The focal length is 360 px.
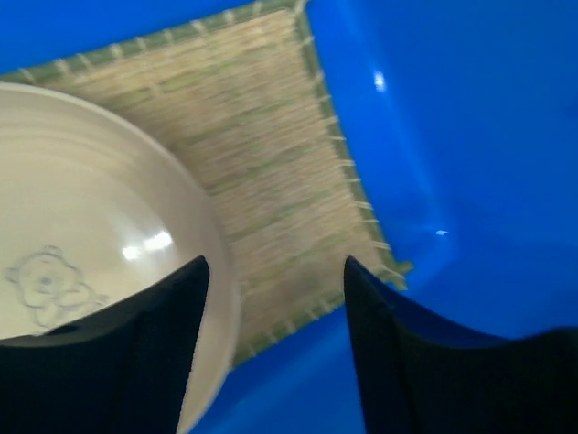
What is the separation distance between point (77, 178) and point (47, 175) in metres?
0.015

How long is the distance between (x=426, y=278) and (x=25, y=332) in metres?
0.271

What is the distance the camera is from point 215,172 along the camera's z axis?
22.9cm

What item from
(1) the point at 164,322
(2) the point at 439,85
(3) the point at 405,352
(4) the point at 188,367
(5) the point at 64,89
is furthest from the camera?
(2) the point at 439,85

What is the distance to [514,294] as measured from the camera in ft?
0.771

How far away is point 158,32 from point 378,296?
0.653ft

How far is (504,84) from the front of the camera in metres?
0.206

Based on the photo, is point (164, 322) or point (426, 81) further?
point (426, 81)

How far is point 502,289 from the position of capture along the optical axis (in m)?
0.243

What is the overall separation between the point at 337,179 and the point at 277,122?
2.31 inches

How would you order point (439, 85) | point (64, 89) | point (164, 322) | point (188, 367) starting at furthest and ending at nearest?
point (439, 85) > point (64, 89) > point (188, 367) > point (164, 322)

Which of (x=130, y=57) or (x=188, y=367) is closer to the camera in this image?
(x=188, y=367)

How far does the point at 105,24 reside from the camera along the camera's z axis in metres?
0.203

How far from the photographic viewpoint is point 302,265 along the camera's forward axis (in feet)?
0.828

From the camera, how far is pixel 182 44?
215 millimetres

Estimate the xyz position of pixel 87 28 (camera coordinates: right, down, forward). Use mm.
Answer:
(-113, -106, 200)

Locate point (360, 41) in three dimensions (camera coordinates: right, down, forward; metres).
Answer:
(0.052, -0.127, 0.260)

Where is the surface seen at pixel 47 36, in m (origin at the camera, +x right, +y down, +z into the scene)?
(-0.132, -0.098, 0.194)

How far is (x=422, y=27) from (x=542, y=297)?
0.186 metres

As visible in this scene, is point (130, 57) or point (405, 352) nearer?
point (405, 352)

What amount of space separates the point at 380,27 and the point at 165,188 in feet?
0.597

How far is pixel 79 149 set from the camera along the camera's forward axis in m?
0.198

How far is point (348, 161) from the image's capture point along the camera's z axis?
26.1 centimetres
